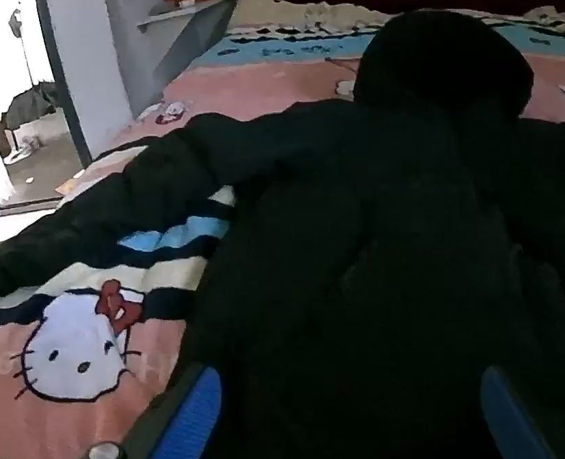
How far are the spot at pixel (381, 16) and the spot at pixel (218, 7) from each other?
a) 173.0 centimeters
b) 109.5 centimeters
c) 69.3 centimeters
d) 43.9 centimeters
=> c)
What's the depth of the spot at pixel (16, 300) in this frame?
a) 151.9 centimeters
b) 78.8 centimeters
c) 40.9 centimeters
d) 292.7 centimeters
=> c)
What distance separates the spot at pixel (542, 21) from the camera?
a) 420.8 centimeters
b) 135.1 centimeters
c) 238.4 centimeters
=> b)
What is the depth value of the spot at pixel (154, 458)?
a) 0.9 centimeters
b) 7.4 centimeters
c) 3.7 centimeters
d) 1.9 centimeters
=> b)
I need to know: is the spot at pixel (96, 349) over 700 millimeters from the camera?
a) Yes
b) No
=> b)
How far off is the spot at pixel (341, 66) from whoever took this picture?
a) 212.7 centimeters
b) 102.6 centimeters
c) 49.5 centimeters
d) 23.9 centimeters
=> b)
